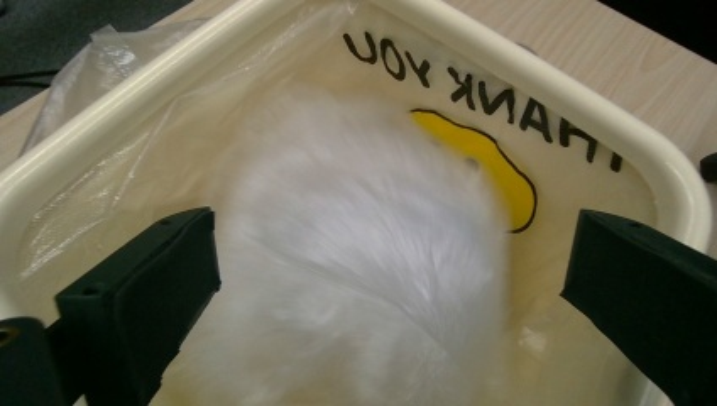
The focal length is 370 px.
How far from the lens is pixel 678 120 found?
12.32 inches

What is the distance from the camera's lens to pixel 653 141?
0.11m

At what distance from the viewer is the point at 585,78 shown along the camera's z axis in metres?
0.33

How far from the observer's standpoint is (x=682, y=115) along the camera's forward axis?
1.036 feet

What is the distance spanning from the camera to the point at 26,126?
0.27m

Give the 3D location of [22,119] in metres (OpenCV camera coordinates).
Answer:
(-0.248, -0.062, 0.269)

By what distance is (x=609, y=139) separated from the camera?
0.12m

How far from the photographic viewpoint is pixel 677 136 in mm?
306

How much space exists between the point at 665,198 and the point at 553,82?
1.99 inches

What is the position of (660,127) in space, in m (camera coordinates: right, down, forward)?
(0.256, -0.064, 0.309)

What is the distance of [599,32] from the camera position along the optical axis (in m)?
0.35

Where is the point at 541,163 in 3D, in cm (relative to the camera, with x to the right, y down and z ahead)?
(7.6, -1.7, 15.2)

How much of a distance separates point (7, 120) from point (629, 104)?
1.630 ft

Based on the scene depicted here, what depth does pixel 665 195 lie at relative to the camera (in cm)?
11.4
